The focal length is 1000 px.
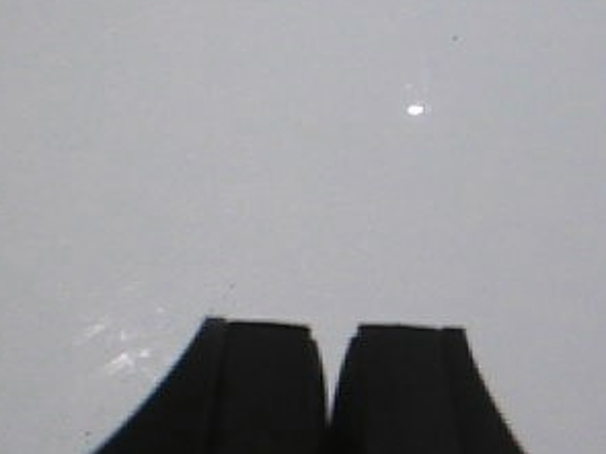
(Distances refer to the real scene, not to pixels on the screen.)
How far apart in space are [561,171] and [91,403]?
0.898ft

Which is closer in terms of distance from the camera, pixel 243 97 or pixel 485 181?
pixel 485 181

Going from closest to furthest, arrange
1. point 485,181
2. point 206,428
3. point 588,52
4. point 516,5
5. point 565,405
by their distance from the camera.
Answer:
1. point 206,428
2. point 565,405
3. point 485,181
4. point 588,52
5. point 516,5

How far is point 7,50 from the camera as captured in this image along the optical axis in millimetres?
664

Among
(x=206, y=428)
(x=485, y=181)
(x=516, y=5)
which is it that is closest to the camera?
(x=206, y=428)

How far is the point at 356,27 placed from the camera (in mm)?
665

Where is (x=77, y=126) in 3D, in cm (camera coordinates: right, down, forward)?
(-13.3, -6.0, 59.7)

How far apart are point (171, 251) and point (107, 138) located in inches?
4.27

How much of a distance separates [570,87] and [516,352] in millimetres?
214

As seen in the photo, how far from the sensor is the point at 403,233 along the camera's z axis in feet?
1.687

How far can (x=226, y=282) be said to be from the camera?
496 mm

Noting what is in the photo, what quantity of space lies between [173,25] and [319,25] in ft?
0.324

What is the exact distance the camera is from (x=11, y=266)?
0.512 meters

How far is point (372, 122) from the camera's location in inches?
23.06

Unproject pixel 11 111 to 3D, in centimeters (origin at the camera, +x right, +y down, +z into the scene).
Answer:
(-17.5, -7.0, 61.1)

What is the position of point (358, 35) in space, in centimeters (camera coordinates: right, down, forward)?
(3.6, -12.6, 65.6)

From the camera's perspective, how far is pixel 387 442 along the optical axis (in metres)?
0.095

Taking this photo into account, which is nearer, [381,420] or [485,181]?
[381,420]

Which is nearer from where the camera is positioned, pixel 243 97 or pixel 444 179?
pixel 444 179

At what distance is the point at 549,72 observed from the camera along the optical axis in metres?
0.613

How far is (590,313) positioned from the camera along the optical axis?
468 millimetres

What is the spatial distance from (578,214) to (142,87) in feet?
0.907

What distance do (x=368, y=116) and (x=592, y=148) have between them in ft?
0.425
